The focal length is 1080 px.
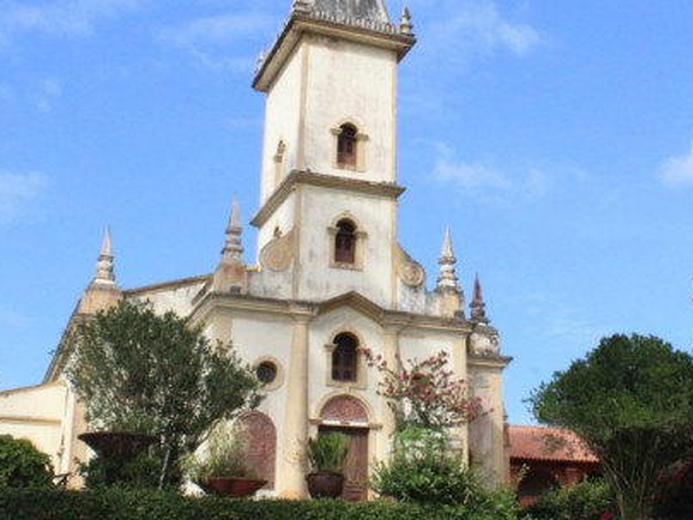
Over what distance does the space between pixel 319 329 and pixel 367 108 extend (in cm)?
698

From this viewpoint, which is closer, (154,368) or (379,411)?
(154,368)

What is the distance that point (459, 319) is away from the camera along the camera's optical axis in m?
29.3

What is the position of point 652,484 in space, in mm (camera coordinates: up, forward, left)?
(-5534, 26096, -7511)

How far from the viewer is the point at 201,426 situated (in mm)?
18740

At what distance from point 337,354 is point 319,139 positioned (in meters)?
6.22

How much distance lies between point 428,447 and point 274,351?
10.1 metres

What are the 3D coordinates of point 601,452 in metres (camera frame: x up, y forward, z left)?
(-4.90, 27.13, -6.48)

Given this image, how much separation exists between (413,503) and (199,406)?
4.35m

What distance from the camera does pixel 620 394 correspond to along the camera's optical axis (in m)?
28.4

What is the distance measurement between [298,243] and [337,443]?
9589mm

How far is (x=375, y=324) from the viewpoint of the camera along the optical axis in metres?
28.6

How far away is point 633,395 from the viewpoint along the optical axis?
28.6 meters

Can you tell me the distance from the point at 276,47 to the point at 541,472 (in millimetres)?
18141

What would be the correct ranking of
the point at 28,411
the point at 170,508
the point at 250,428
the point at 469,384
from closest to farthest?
the point at 170,508
the point at 250,428
the point at 469,384
the point at 28,411

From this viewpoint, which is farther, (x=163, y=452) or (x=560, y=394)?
(x=560, y=394)

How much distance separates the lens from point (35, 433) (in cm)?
3661

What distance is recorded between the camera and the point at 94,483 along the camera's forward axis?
16369 mm

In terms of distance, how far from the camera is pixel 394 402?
91.3ft

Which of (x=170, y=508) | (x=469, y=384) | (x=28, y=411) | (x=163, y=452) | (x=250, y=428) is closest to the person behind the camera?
(x=170, y=508)

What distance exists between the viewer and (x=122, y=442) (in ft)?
53.5

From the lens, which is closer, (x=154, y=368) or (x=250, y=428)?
(x=154, y=368)

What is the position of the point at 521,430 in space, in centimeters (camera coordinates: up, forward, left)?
(-664, 4187, -681)
